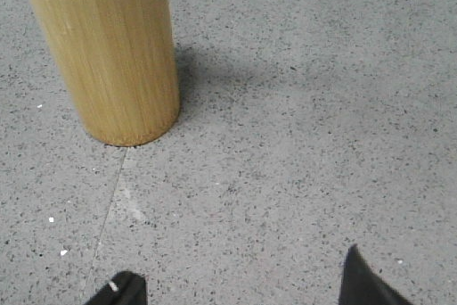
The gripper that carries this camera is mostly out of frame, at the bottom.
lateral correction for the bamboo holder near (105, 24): Left
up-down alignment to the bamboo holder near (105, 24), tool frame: Up: 7 cm
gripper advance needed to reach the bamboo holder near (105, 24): 16 cm
